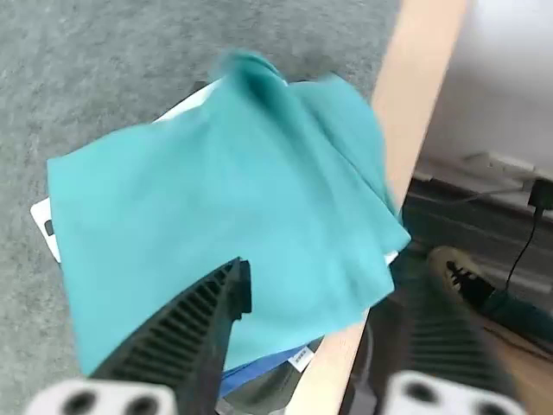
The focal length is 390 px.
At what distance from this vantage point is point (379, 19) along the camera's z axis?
0.266m

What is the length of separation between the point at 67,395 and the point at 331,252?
192mm

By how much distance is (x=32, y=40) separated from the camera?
10.53 inches

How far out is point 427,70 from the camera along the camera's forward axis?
27.0 centimetres

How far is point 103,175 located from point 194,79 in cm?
8.8

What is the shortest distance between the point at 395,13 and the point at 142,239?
22.5 centimetres

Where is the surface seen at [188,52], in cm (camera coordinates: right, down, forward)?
(-5.6, -10.2, 26.9)

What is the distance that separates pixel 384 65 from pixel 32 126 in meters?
0.245

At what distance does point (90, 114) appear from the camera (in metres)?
0.271

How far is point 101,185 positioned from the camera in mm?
257

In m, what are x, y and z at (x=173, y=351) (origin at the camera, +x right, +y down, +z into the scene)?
(-0.022, 0.034, 0.089)

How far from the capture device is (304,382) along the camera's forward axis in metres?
0.279

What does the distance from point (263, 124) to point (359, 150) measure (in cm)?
6.5

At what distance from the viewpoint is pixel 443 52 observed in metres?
0.269

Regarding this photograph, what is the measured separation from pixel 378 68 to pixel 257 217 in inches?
5.15

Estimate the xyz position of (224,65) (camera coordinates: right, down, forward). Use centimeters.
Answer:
(-3.2, -9.3, 26.8)

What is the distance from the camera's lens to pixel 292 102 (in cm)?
24.2

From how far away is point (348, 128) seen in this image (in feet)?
0.835
